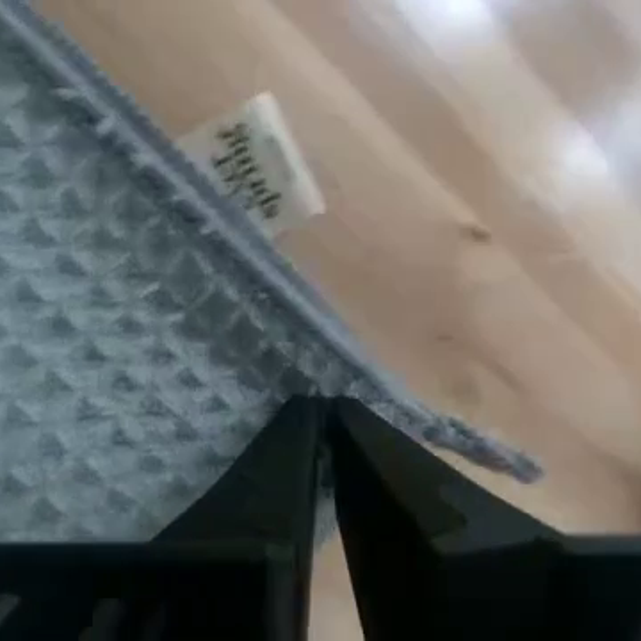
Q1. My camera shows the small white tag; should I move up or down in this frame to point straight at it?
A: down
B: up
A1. B

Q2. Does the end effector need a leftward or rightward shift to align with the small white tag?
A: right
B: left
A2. B

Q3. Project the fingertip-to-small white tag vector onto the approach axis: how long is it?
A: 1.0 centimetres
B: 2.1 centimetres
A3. B

